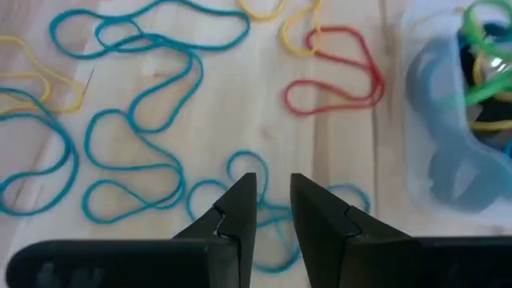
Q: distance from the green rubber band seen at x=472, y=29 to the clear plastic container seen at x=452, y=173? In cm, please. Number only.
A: 10.3
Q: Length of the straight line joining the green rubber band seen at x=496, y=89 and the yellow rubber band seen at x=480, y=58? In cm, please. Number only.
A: 2.6
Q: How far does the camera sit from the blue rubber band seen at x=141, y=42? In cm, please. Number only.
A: 19.8
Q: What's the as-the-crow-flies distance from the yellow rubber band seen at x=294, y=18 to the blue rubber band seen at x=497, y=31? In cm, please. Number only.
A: 15.3
